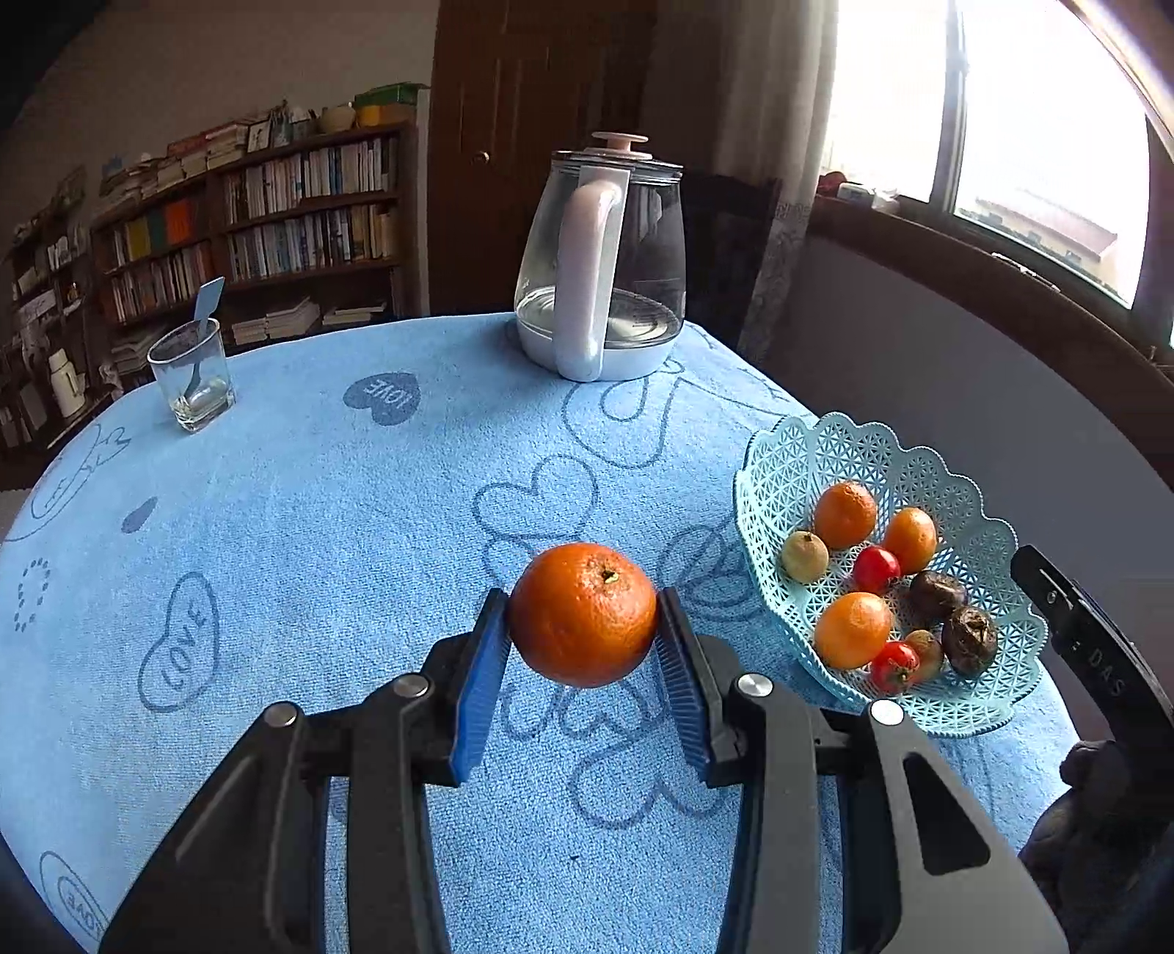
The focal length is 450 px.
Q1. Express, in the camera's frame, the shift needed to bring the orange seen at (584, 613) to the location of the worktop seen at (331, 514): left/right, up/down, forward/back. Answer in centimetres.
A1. 14.2 left / 1.3 up / 12.5 forward

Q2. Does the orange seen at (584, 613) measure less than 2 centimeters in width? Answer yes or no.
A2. no

